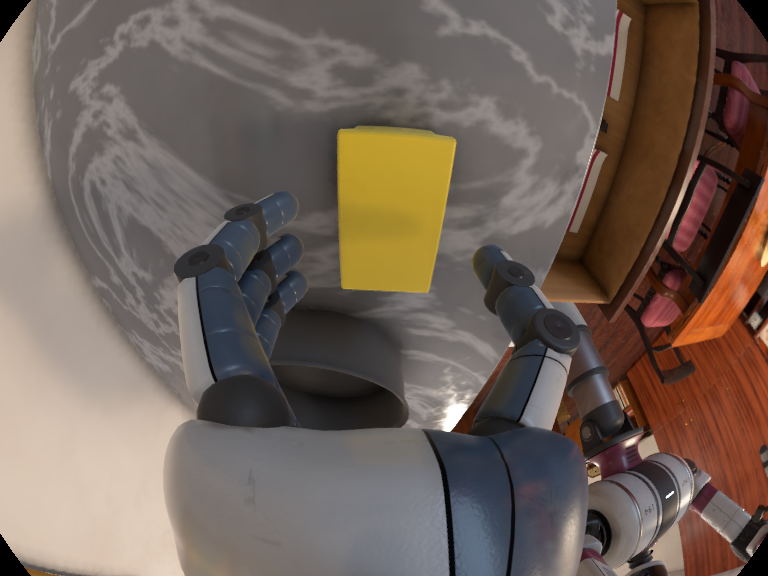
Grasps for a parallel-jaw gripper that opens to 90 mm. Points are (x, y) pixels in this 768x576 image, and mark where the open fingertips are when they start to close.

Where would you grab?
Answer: [[328, 200], [450, 207]]

